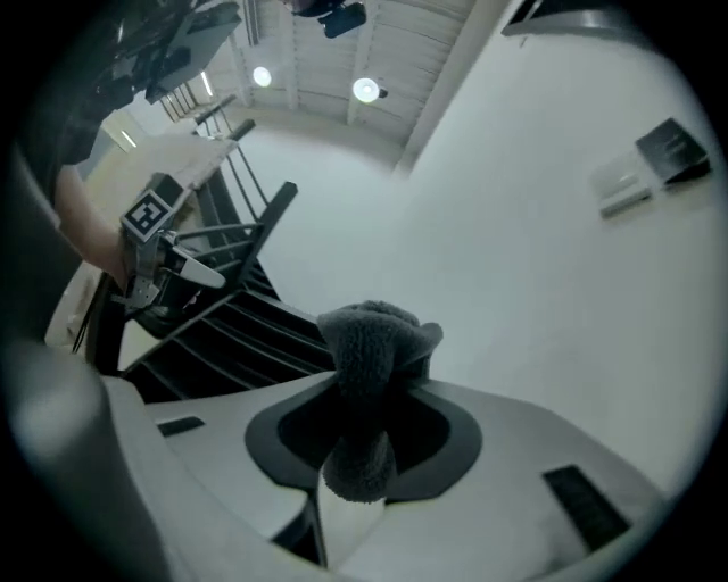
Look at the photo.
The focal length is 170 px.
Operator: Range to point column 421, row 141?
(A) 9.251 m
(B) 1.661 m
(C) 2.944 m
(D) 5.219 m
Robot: C
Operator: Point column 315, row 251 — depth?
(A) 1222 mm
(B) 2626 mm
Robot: B
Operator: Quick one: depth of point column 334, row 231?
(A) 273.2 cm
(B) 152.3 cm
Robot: A
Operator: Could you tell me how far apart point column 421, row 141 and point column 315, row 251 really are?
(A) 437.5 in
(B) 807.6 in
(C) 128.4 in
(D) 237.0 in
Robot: C
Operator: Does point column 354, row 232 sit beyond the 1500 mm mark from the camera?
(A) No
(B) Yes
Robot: B
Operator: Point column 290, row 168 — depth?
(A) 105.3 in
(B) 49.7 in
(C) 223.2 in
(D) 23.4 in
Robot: A
